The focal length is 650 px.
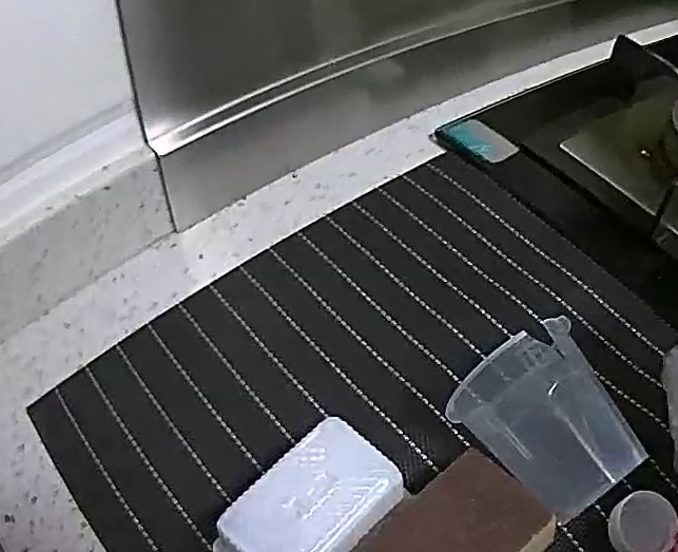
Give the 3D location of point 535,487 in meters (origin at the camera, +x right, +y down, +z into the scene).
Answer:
(0.078, 0.084, 0.240)

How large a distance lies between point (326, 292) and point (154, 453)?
0.403 ft

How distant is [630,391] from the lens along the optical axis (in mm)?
300

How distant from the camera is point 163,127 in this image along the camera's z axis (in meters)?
0.339

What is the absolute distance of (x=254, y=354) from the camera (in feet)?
1.055

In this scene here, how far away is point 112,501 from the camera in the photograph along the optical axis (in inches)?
10.69

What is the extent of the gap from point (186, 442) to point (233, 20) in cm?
21.4

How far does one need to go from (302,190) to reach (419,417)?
0.557 feet

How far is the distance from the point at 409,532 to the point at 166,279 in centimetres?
20.0

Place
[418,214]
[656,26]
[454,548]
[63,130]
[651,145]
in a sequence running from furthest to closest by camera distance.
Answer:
[656,26], [651,145], [418,214], [63,130], [454,548]

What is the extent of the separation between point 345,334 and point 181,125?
0.481 feet

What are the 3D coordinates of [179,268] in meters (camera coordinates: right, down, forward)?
(-0.090, -0.006, 0.361)

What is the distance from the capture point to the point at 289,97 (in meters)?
0.370

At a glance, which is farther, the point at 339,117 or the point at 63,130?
the point at 339,117

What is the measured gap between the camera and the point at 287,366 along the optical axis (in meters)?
0.316

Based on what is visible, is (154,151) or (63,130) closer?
(63,130)

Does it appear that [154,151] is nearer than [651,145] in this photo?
Yes

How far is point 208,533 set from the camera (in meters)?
0.261

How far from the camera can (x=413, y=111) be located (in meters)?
0.448

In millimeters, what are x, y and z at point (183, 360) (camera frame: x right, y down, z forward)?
(-79, 40, 320)

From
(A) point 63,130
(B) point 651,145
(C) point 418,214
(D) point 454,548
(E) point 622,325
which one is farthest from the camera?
(B) point 651,145

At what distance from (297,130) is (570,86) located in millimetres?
224

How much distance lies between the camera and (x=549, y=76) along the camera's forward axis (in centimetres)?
48.8
